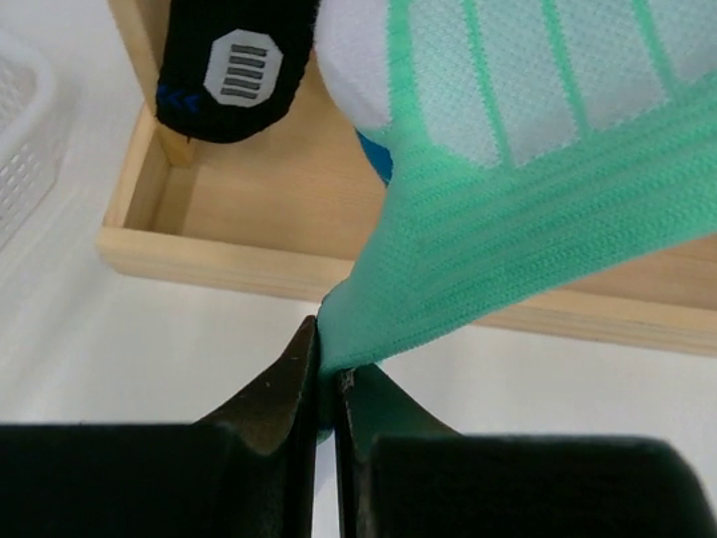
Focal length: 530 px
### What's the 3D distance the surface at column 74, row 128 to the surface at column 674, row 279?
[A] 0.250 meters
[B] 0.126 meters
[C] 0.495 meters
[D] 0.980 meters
C

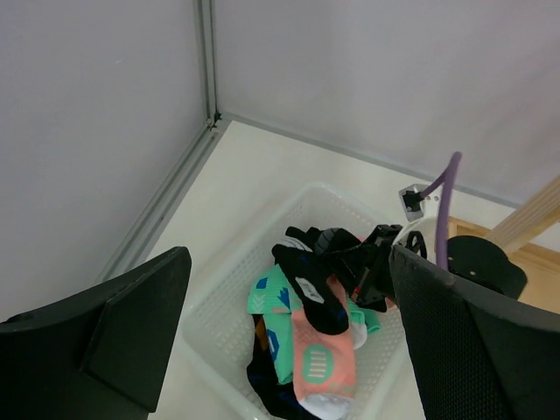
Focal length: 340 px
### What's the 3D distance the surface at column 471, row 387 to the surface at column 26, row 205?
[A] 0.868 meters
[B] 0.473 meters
B

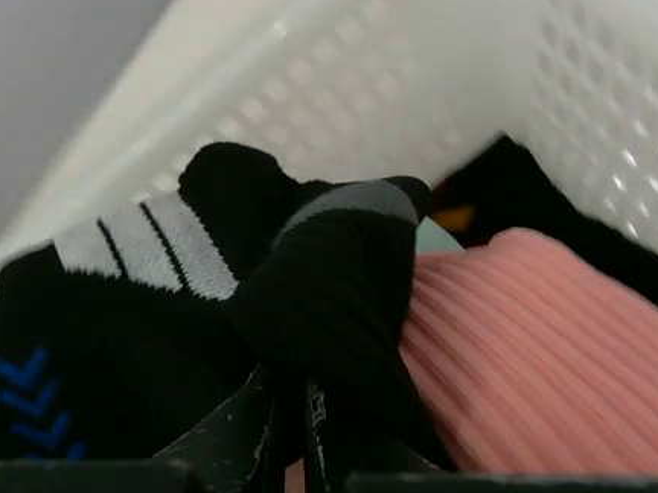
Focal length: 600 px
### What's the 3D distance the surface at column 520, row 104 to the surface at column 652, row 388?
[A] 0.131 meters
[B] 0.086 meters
A

